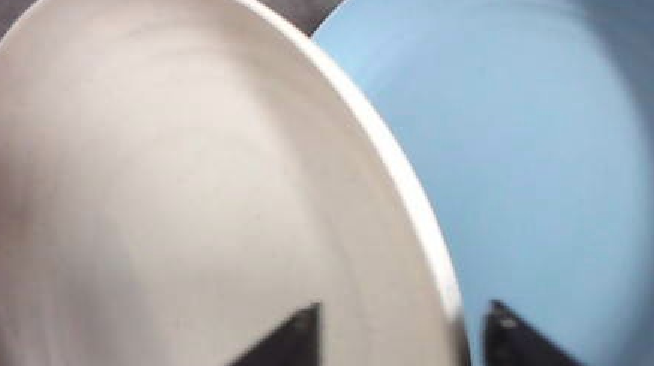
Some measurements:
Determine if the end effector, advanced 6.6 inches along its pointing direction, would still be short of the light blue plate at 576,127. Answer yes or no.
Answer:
No.
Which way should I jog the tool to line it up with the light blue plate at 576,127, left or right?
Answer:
Right.
